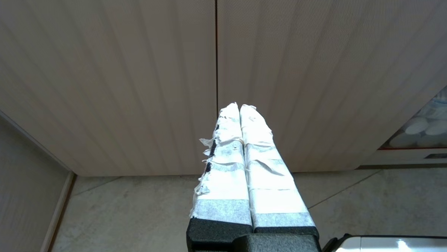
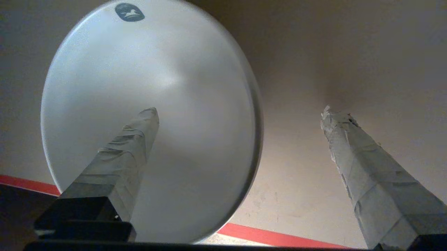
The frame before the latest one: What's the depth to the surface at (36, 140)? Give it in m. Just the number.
0.564
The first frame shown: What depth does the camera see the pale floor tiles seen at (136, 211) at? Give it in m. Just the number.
0.736
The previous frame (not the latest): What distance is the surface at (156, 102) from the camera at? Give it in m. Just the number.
0.455
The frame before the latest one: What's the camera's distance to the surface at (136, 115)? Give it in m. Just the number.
0.489
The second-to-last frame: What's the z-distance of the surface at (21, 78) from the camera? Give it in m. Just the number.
0.399
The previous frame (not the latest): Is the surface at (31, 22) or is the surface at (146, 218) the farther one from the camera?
surface at (146, 218)
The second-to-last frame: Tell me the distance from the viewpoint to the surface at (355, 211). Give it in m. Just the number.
0.746
